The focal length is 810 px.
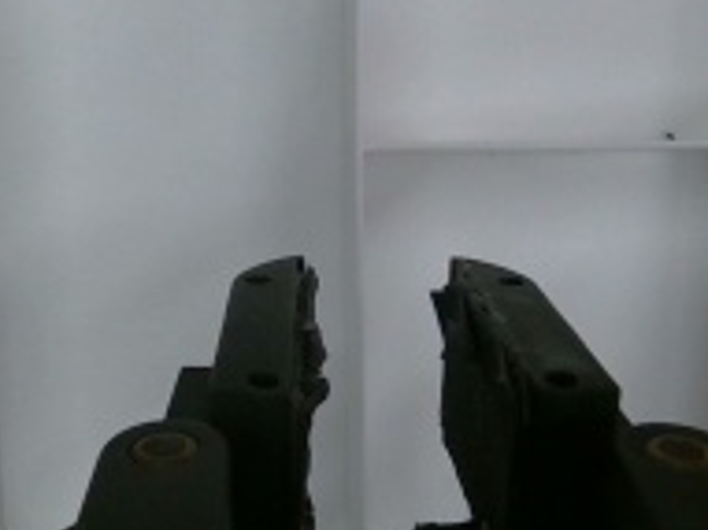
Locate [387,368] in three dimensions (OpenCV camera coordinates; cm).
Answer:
(0.7, 2.1, 16.4)

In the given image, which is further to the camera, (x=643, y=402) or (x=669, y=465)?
(x=643, y=402)

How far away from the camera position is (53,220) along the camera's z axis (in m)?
0.157

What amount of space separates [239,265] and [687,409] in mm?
97

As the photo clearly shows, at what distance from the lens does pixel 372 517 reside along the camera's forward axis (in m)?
0.167

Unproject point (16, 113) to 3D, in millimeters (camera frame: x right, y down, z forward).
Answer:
(-66, -30, 154)

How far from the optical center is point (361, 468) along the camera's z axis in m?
0.164

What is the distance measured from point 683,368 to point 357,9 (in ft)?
0.319

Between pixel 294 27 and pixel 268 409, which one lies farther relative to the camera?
pixel 294 27

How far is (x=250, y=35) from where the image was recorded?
155 millimetres

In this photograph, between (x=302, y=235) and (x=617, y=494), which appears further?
(x=302, y=235)

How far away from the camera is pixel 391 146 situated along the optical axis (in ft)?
0.521

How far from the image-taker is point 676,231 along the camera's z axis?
16.4cm

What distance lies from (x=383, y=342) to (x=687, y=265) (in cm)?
6.3

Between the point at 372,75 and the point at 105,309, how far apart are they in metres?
0.070

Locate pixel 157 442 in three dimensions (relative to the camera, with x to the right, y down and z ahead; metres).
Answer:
(-0.018, 0.017, 0.074)

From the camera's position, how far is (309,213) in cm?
16.0

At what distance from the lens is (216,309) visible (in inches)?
6.33

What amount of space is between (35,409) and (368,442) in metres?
0.069

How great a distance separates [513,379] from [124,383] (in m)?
0.102

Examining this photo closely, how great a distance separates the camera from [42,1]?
15.2 centimetres
